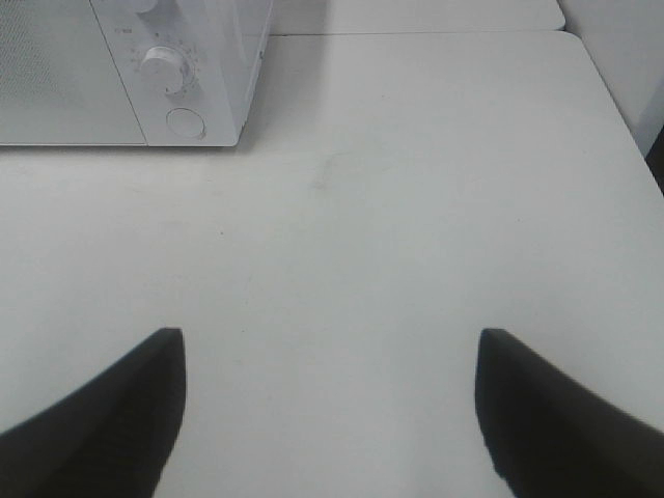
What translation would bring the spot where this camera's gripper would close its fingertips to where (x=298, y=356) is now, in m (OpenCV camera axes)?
(-0.025, 0.064, 0.268)

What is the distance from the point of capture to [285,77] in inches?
24.81

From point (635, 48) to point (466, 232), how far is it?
0.289 m

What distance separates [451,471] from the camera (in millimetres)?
331

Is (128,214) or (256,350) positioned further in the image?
(128,214)

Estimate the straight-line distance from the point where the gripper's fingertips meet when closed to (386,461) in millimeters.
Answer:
250

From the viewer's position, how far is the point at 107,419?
7.9 cm

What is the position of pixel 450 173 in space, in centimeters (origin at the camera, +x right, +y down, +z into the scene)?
(11.7, -5.5, 51.1)

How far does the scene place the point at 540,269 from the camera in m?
0.432

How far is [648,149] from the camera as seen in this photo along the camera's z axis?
1.834 feet

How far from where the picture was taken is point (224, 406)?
36.6 cm

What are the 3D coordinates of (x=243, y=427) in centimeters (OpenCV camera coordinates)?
(-6.1, 13.6, 35.6)

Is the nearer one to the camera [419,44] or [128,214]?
[128,214]

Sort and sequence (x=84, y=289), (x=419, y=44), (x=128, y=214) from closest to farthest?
(x=84, y=289) → (x=128, y=214) → (x=419, y=44)

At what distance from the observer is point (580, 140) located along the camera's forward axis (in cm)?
53.7

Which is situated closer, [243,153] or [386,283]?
[386,283]

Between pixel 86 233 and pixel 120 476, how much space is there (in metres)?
0.437

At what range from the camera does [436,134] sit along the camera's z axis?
1.811 feet

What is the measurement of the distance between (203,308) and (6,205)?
0.793 ft

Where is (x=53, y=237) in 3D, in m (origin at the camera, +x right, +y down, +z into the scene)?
(-0.253, 0.007, 0.476)

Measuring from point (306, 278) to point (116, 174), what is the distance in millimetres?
239

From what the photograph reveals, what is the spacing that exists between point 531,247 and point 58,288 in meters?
0.402

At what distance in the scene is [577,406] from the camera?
0.085m

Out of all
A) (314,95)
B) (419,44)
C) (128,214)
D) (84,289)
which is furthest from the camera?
(419,44)

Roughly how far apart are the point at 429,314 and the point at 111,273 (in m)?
0.269

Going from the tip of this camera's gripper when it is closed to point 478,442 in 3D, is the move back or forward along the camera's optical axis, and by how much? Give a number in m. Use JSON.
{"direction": "forward", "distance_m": 0.221}

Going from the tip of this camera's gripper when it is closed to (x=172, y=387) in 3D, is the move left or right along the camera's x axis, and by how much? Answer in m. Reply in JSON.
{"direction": "left", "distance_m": 0.033}
